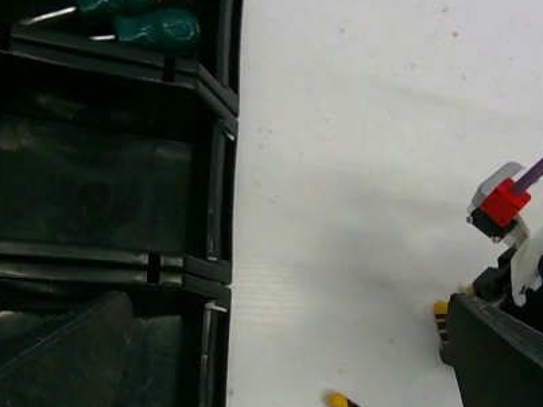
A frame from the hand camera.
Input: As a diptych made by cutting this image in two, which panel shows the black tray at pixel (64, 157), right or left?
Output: Left
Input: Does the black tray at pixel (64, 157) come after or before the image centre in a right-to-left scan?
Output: After
